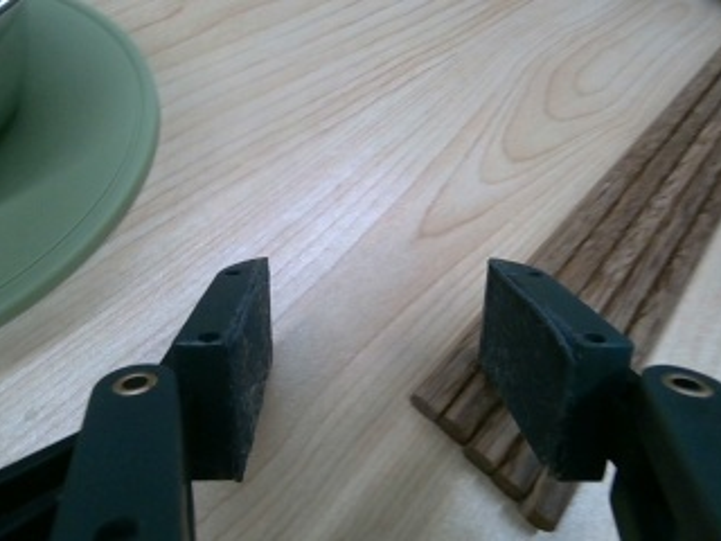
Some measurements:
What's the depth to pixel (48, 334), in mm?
105 millimetres
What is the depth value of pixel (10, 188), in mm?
119 millimetres
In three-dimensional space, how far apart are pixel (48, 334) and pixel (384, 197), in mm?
92 millimetres
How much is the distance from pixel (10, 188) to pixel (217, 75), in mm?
74 millimetres
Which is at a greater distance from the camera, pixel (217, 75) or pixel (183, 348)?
Pixel (217, 75)
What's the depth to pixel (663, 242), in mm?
146 millimetres
